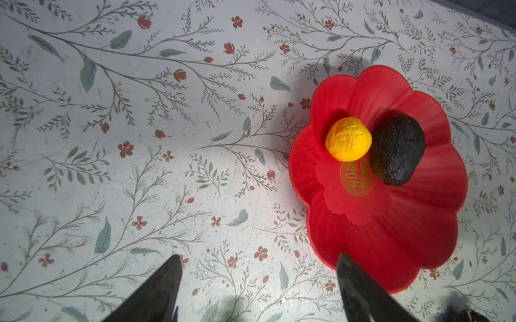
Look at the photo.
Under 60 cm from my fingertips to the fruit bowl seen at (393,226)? Yes.
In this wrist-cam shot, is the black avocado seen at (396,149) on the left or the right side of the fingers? Right.
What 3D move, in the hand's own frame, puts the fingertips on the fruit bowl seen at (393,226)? 19.7 cm to the right, 10.8 cm down, 13.0 cm forward.
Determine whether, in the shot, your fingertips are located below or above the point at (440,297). Above.
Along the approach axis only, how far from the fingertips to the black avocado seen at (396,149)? Roughly 15.0 cm.
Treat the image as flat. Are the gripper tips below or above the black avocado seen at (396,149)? Below.
